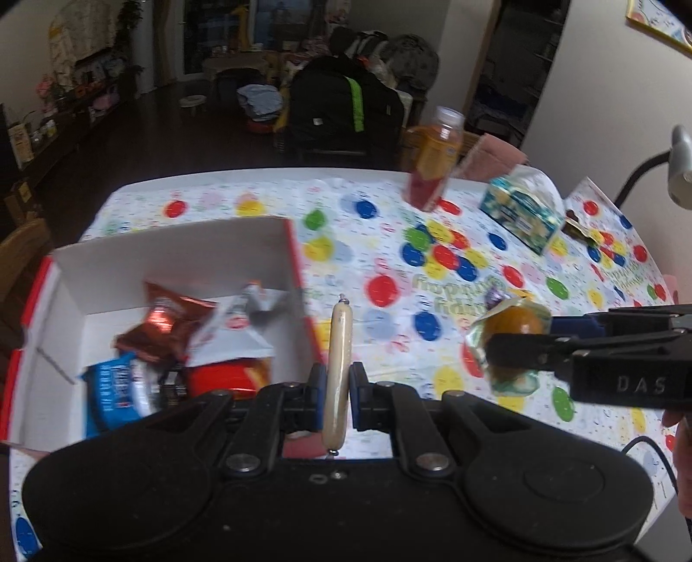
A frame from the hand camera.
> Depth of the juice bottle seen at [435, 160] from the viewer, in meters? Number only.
0.467
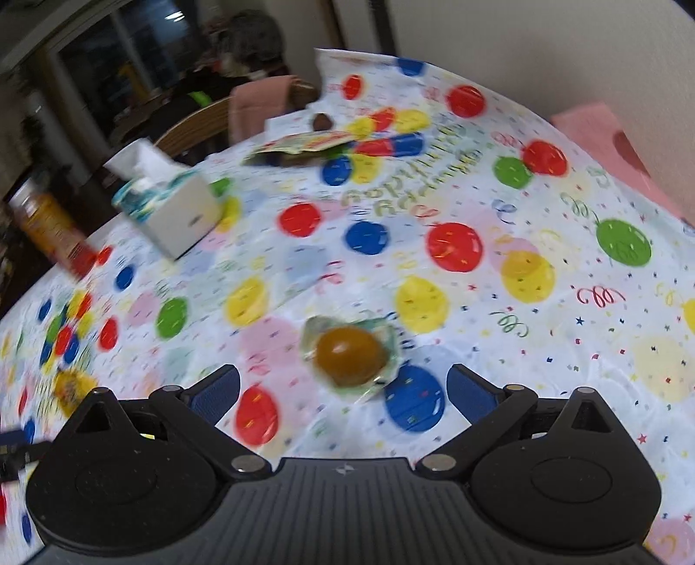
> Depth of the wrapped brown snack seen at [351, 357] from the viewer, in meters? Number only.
0.193
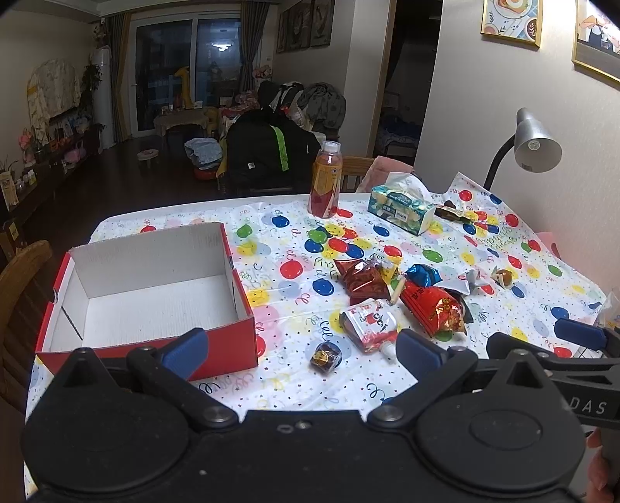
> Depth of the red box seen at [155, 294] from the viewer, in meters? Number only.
0.446
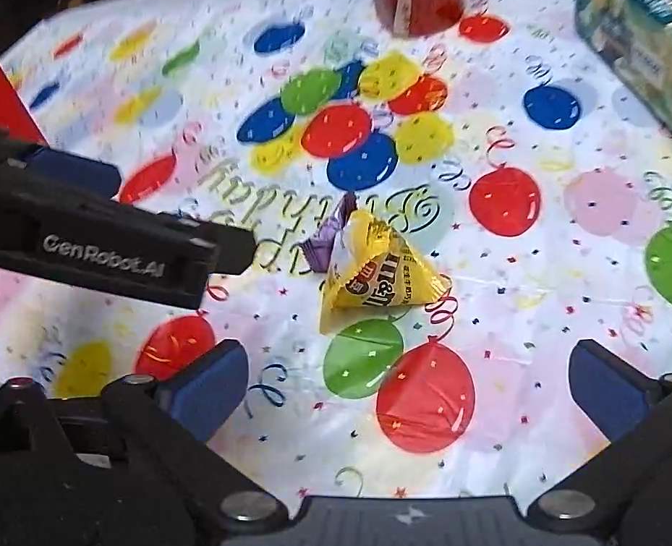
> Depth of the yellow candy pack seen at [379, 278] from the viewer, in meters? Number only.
0.227
